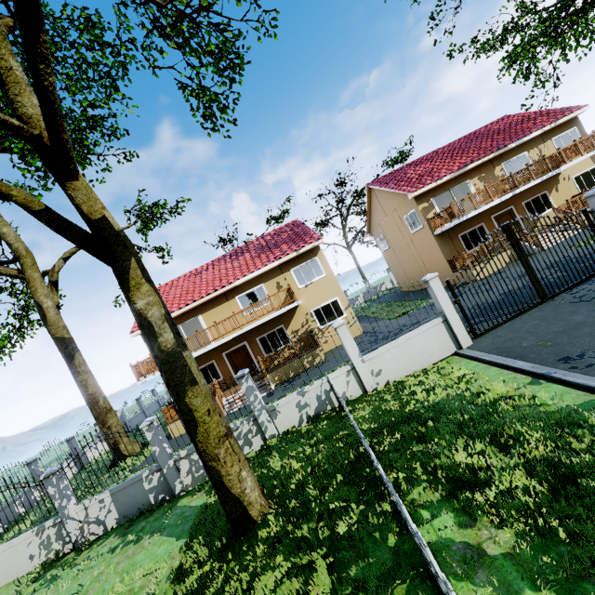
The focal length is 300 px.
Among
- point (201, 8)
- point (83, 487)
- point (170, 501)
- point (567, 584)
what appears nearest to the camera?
point (567, 584)

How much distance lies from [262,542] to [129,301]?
4.98 metres

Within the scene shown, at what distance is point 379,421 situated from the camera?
6.94 m

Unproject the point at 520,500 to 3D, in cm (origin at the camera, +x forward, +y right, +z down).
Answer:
(363, 272, 248)

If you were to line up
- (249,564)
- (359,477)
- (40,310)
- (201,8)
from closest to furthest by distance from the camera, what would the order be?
1. (249,564)
2. (359,477)
3. (201,8)
4. (40,310)

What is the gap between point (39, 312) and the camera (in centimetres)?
1664

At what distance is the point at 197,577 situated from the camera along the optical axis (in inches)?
199

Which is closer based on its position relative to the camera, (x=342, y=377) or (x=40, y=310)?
(x=342, y=377)

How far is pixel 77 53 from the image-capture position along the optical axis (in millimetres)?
9539

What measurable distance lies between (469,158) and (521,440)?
21.2 meters

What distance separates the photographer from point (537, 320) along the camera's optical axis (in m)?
8.67

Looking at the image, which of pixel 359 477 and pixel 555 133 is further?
pixel 555 133

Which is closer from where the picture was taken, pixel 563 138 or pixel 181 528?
pixel 181 528

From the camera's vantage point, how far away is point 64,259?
19.4 meters

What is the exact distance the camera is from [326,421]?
8.45 m

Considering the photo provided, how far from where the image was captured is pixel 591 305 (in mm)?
7934

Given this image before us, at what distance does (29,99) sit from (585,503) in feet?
36.1

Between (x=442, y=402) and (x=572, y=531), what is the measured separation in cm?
389

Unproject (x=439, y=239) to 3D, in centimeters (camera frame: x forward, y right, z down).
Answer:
(2002, 954, -391)

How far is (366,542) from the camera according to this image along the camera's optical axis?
410cm

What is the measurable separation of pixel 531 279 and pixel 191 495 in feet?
40.9

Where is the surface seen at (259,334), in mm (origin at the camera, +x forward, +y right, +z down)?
(19438, -2460, 2399)

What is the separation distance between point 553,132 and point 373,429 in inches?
1006
